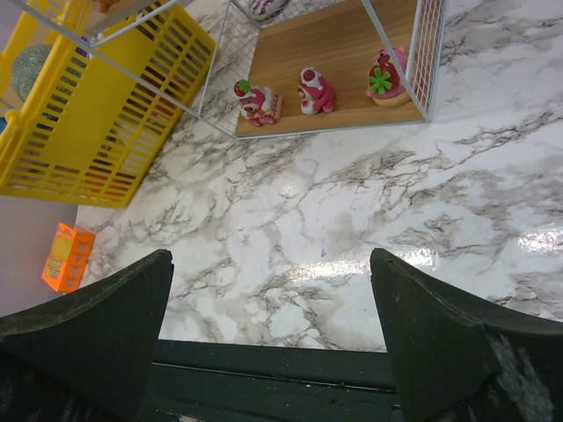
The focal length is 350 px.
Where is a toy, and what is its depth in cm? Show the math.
Position in the image: (318, 94)
Endpoints: (298, 90), (334, 90)
Size in the image = 334 − 298 = 36 px
True size ≈ 4.7 cm
Distance from the camera = focal length × true size ÷ size in the image = 350 × 4.7 ÷ 36 = 45.7 cm
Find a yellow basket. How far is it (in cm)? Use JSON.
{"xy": [84, 138], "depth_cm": 57.0}
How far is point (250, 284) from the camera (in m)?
0.47
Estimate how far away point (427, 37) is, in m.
0.39
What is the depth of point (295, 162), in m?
0.48
